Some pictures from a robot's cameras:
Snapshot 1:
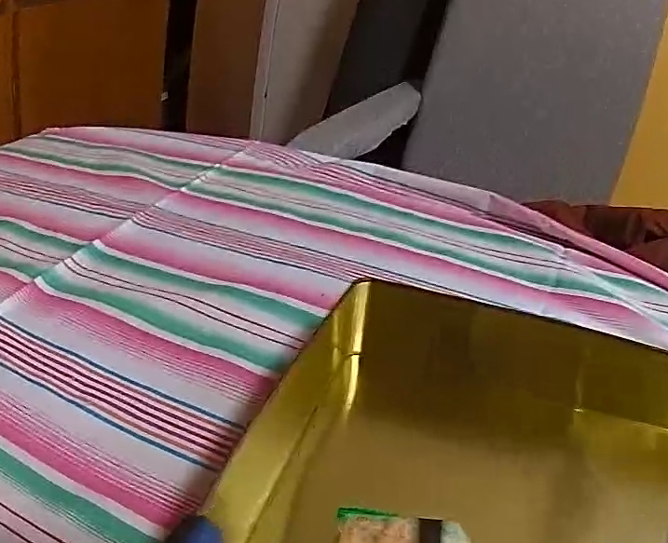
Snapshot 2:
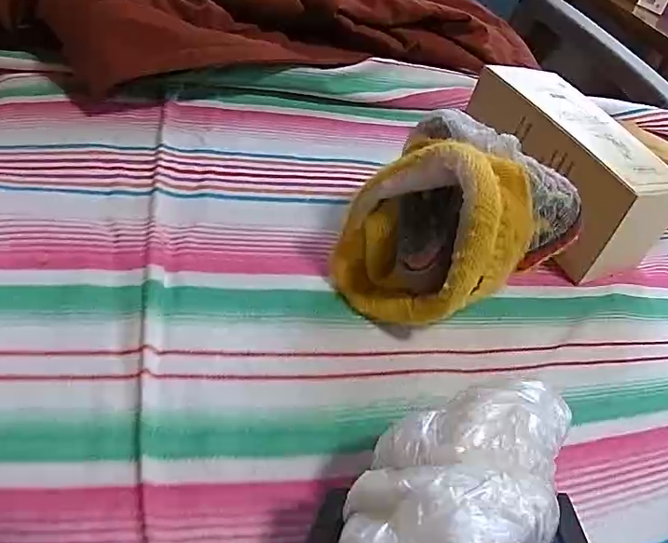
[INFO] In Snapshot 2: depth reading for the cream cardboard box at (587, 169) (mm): 205
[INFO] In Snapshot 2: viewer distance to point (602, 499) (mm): 140
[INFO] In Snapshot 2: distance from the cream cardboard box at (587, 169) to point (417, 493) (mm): 162
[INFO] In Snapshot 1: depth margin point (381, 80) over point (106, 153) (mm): 513
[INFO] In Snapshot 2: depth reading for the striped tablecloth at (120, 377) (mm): 137
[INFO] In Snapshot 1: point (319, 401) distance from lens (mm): 286
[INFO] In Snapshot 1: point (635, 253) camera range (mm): 569
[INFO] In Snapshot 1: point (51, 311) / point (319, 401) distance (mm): 190
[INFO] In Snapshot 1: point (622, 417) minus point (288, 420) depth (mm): 46
